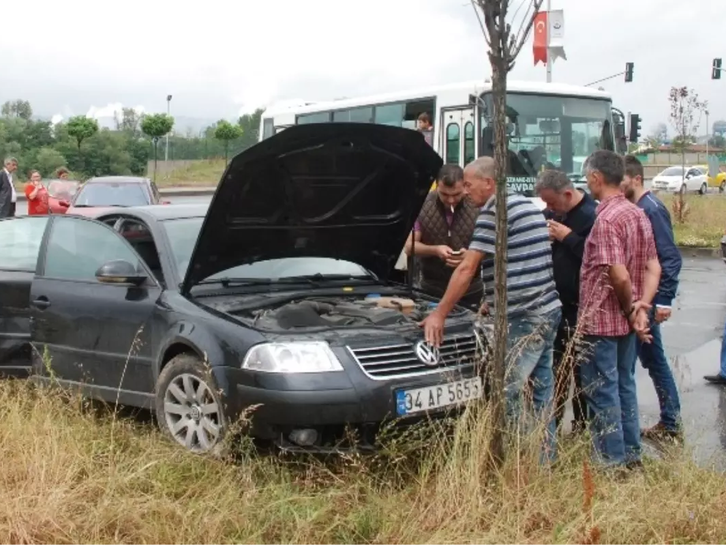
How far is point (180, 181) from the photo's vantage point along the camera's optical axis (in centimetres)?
4762

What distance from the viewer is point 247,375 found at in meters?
4.27

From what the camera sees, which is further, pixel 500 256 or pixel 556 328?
pixel 556 328

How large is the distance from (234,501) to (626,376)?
2420mm

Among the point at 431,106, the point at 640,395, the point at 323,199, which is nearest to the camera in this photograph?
the point at 323,199

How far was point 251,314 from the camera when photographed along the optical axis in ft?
15.5

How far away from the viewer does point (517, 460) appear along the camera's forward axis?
152 inches

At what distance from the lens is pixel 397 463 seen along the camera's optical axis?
4.25 meters

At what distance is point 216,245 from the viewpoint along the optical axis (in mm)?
5124

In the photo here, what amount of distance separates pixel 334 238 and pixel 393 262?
561mm

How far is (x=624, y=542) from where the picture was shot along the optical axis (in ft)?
11.5

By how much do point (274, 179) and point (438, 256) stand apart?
1.46 m

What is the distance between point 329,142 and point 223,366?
1478mm

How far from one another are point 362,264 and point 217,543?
2.89m

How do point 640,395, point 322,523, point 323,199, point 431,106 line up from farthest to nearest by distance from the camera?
point 431,106 → point 640,395 → point 323,199 → point 322,523

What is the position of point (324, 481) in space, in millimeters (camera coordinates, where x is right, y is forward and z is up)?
(-190, 4216, -1017)

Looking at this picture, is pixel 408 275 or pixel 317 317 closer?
pixel 317 317

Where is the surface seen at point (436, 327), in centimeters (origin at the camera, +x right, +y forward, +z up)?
(38, 452, -28)

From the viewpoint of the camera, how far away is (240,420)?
166 inches

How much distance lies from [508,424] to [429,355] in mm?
638

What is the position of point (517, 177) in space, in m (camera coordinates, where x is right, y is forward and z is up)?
(2.18, 12.30, 1.35)

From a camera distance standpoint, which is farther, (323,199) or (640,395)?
(640,395)

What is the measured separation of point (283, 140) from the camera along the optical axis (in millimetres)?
4781
